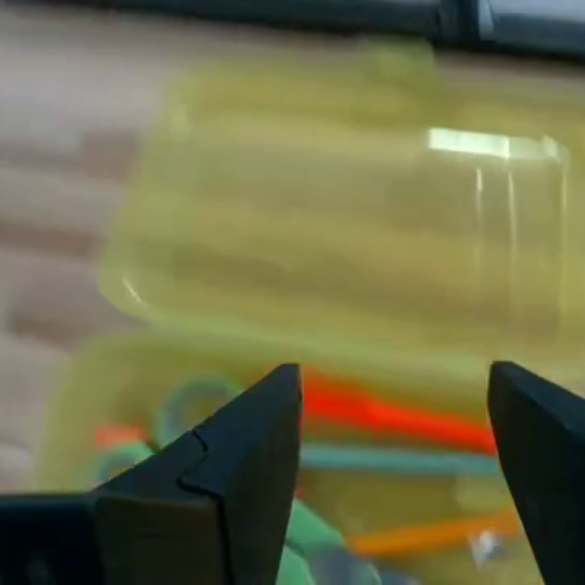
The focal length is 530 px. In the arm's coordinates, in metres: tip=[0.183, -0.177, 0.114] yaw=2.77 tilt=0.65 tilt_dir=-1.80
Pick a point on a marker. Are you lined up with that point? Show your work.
Marker: at (392, 413)
Spot straight below the gripper: (411, 416)
Offset right in the picture ≈ -0.008 m
Offset up in the picture ≈ 0.001 m
Picture right, in the arm's axes = (cos(yaw), sin(yaw)) = (cos(2.77), sin(2.77)) = (-0.932, 0.363)
Picture up, in the arm's axes = (-sin(yaw), cos(yaw)) = (-0.363, -0.932)
Move = offset right * picture right + offset up * picture up = -0.008 * (-0.932, 0.363) + 0.001 * (-0.363, -0.932) = (0.007, -0.004) m
New position = tip + move = (0.183, -0.177) + (0.007, -0.004) = (0.190, -0.181) m
Distance to move = sqrt(0.007^2 + (-0.004)^2) = 0.008 m
Lined up (within 0.02 m)? 0.008 < 0.02, so yes
